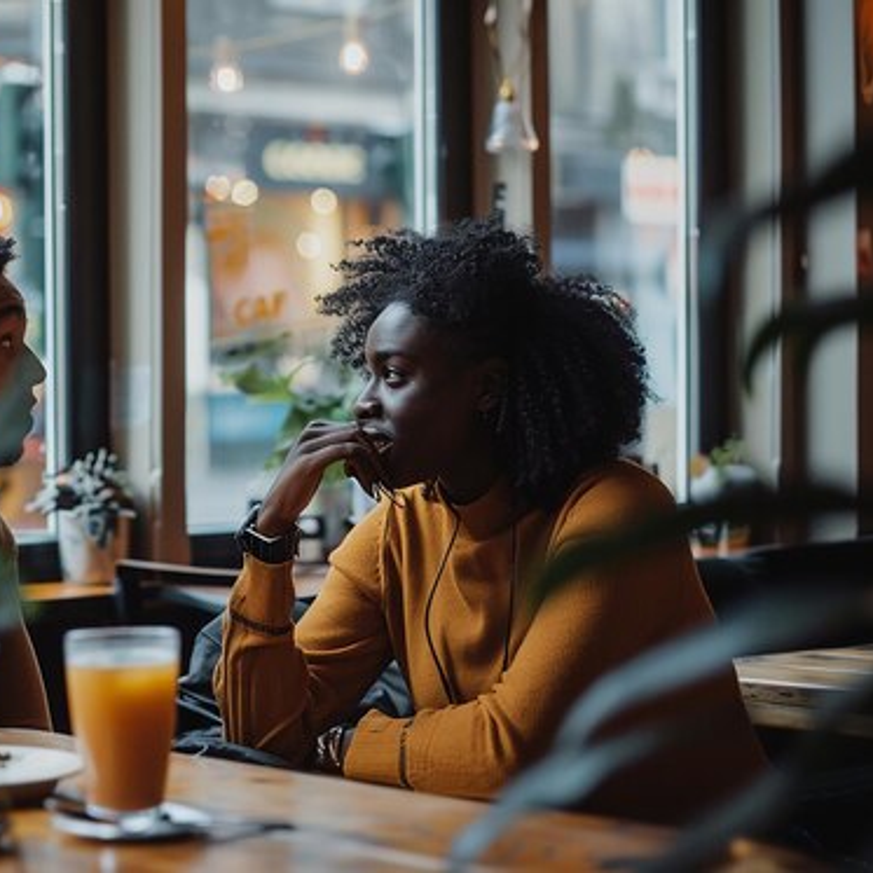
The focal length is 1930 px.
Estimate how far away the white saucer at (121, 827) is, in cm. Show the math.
Opposite edges: (51, 822), (214, 822)
Real span ≈ 13.8 cm
Apparent span = 214 - 51 = 163 px
Distance from the camera = focal length * real span / apparent span = 1930 * 13.8 / 163 = 163.4 cm
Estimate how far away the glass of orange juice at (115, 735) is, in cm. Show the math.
Opposite edges: (121, 627), (121, 819)
Real span ≈ 16.3 cm
Apparent span = 819 - 627 = 192 px
Distance from the camera = focal length * real span / apparent span = 1930 * 16.3 / 192 = 163.8 cm
